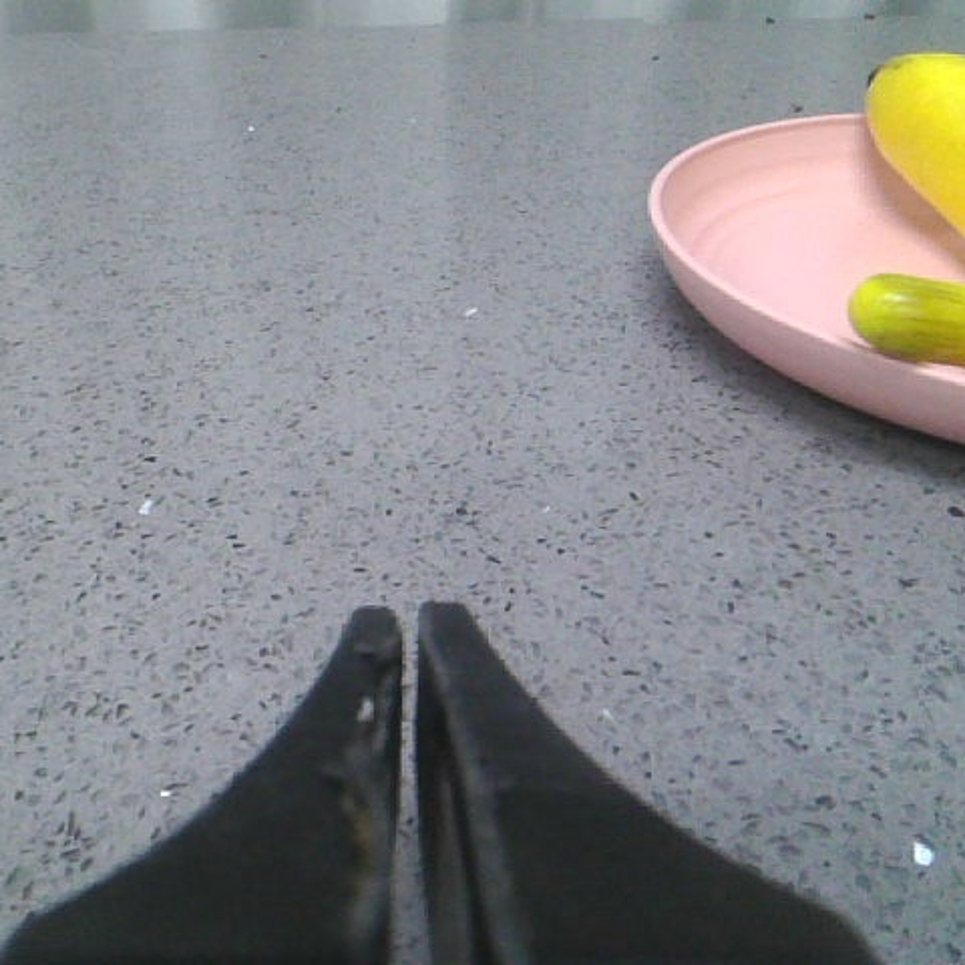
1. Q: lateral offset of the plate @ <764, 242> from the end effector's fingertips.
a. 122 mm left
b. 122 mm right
b.
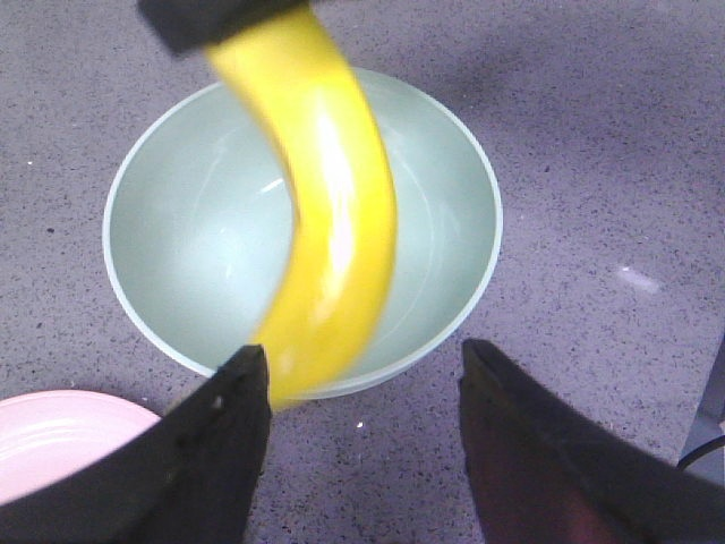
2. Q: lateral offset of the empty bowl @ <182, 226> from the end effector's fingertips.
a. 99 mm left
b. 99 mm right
a.
